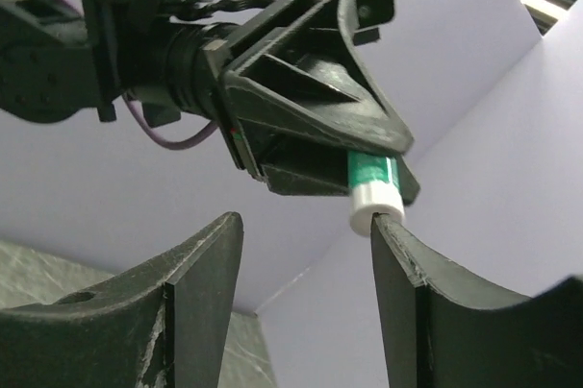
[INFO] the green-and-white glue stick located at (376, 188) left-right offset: 25 millimeters right.
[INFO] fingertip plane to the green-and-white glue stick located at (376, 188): 10 millimeters.
